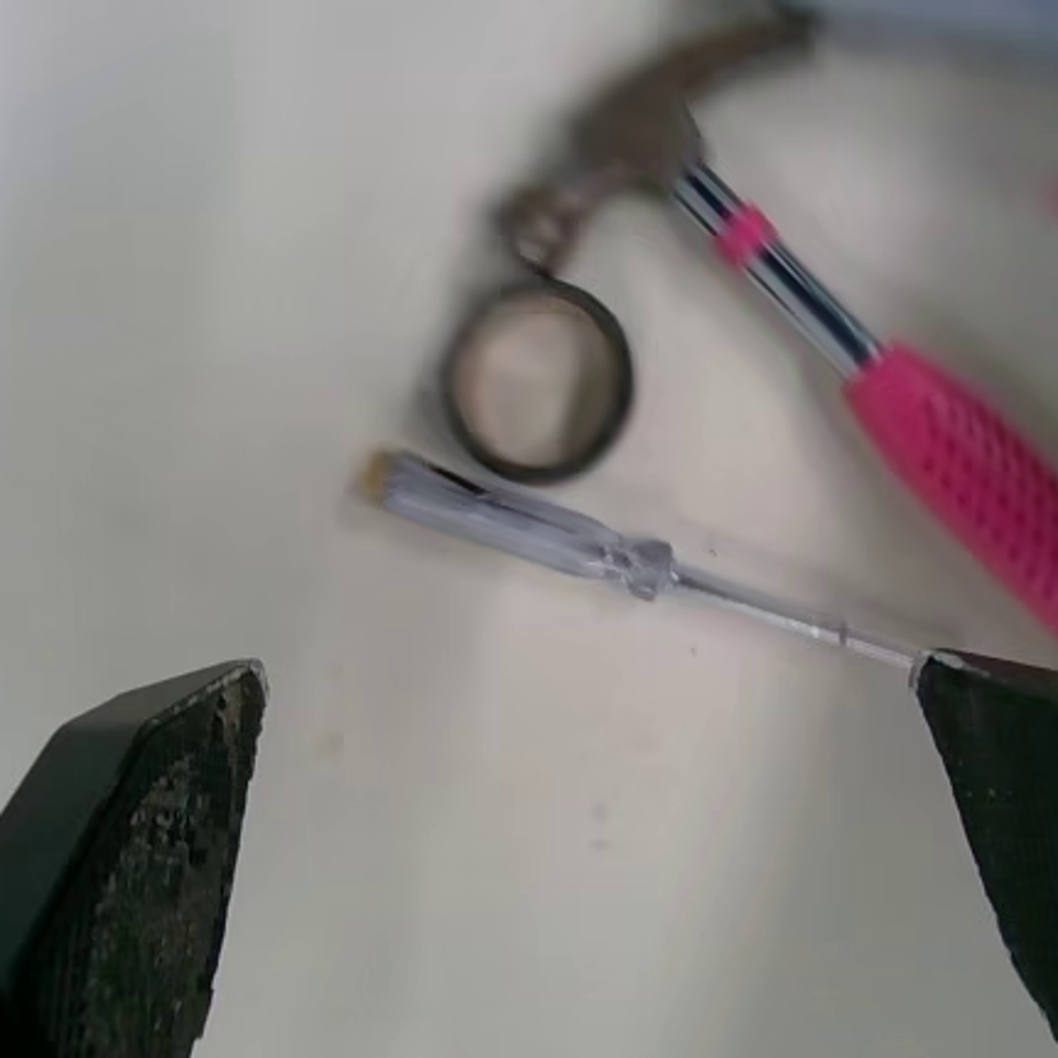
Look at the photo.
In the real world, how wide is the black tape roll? 4.0 cm
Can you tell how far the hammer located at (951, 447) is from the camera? 17.5 cm
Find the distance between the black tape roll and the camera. 19.7 cm
